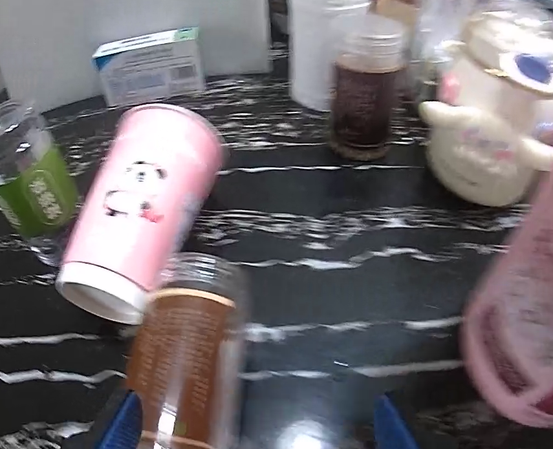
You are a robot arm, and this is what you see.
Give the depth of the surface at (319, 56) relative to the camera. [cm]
It's about 36.2 cm away.
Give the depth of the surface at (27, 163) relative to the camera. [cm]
It's about 21.8 cm away.
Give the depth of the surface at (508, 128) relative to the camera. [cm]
It's about 23.1 cm away.
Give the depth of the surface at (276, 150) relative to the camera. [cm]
It's about 36.2 cm away.
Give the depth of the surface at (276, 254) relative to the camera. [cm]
It's about 28.2 cm away.
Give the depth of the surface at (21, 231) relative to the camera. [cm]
It's about 24.9 cm away.
